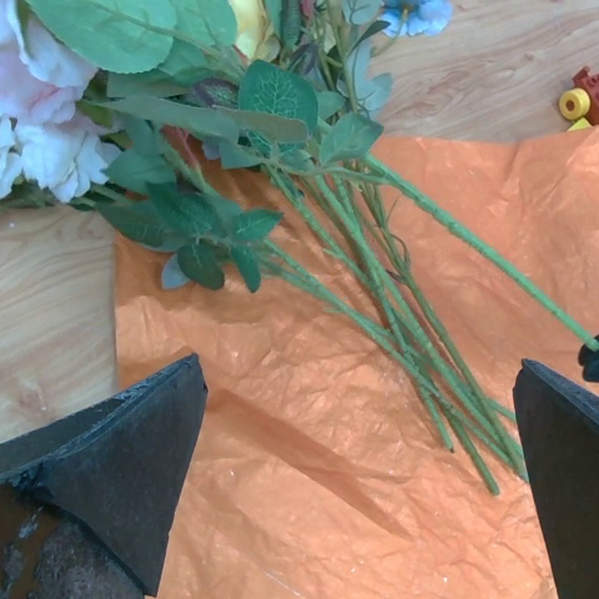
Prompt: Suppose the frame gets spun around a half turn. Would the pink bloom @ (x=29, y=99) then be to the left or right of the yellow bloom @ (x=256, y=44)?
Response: Right.

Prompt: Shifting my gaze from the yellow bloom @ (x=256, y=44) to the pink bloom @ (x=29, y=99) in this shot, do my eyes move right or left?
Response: Left.

